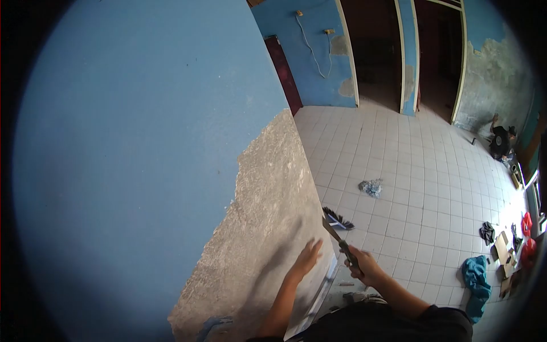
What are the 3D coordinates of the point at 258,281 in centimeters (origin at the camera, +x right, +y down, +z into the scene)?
(-6.1, 27.2, 37.9)

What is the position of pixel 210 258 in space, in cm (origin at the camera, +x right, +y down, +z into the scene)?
(-11.4, 13.5, 23.9)

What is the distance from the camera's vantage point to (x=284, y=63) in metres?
2.630

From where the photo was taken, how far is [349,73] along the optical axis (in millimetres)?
2538

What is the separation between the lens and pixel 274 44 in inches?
90.46

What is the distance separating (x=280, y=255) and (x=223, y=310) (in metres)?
0.222

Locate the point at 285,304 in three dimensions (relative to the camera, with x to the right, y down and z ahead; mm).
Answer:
(7, 308, 329)

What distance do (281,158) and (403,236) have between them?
5.819ft

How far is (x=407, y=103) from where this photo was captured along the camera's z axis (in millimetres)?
2332

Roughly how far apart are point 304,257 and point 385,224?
1629mm

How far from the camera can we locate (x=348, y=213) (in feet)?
6.005

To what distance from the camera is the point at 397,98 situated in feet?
8.022

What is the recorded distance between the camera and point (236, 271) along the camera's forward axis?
0.299 meters

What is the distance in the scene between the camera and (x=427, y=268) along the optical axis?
1.094 m

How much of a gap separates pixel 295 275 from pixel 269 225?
130mm

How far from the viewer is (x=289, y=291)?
0.334m

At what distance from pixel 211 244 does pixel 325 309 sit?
50.52 inches
